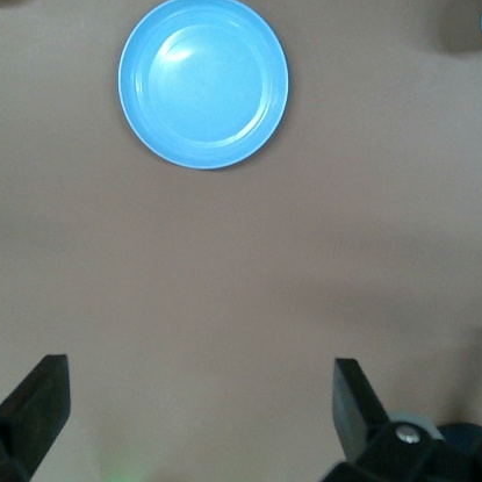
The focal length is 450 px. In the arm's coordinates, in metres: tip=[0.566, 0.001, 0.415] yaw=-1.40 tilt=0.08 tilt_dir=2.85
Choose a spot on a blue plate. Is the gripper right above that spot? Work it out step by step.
Blue plate: at (202, 69)
Spot straight below the gripper: (234, 191)
Offset right in the picture ~ -0.036 m
Offset up in the picture ~ 0.150 m
Picture right, in the arm's axes = (cos(yaw), sin(yaw)) = (cos(-1.40), sin(-1.40)) = (0.170, -0.985)
Picture up, in the arm's axes = (-sin(yaw), cos(yaw)) = (0.985, 0.170)
Move = offset right * picture right + offset up * picture up = -0.036 * (0.170, -0.985) + 0.150 * (0.985, 0.170) = (0.142, 0.061) m
New position = tip + move = (0.566, 0.001) + (0.142, 0.061) = (0.708, 0.062) m
Length of the move = sqrt(0.142**2 + 0.061**2) = 0.155 m
Lined up (within 0.02 m)? 0.155 >= 0.02, so no
